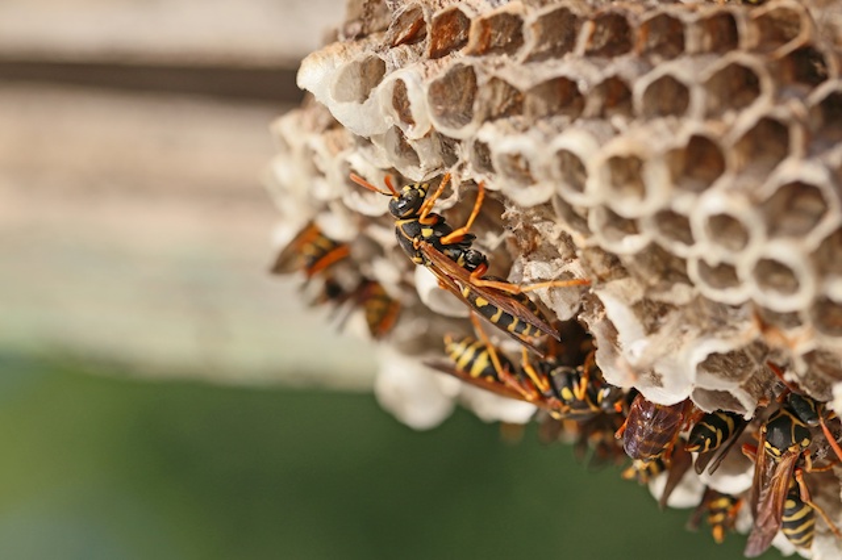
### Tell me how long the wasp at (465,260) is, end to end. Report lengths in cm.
2.0cm.

